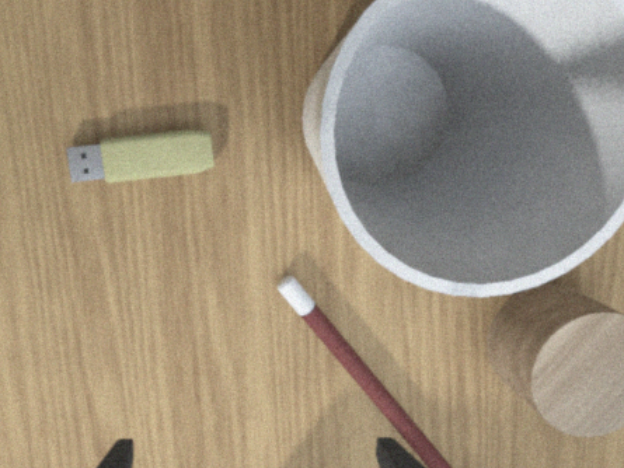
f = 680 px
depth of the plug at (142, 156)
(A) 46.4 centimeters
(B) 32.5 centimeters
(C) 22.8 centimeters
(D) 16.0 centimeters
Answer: C
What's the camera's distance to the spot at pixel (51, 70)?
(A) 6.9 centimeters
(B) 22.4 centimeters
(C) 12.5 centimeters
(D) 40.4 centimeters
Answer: B
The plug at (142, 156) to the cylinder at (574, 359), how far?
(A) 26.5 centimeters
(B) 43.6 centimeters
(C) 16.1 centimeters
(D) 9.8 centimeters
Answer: C
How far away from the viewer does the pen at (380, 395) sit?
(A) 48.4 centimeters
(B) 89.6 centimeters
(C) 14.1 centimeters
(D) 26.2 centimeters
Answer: D
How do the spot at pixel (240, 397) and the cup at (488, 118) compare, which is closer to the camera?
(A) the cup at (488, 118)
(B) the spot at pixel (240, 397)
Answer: A
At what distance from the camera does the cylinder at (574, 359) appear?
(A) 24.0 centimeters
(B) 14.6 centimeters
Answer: A
